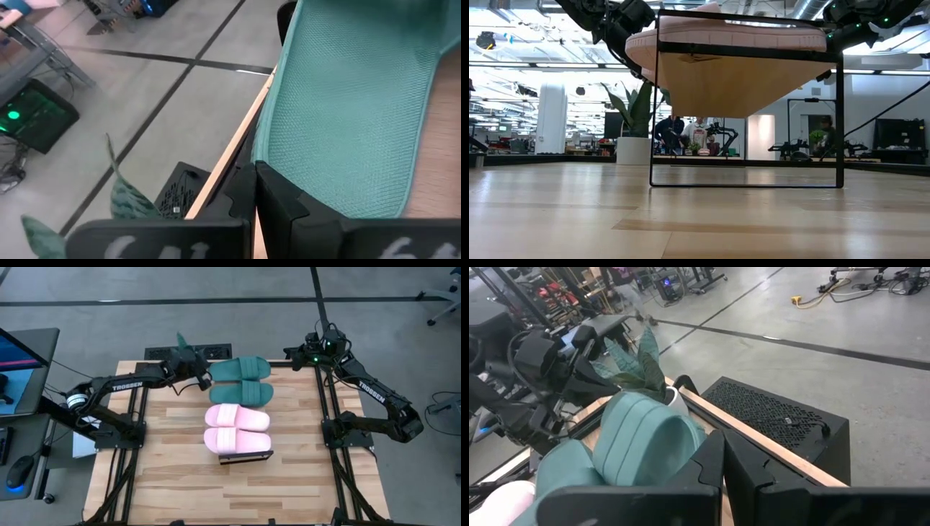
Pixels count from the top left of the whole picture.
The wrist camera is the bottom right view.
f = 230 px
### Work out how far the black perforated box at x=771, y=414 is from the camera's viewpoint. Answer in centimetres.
Around 84.0 centimetres

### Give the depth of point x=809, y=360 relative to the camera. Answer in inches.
Around 73.9 inches

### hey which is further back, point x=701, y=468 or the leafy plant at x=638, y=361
The leafy plant at x=638, y=361

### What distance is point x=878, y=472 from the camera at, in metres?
Around 1.092 metres

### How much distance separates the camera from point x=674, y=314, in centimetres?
Around 413.8 centimetres

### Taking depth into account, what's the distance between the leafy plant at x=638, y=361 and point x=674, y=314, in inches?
Around 153.7 inches

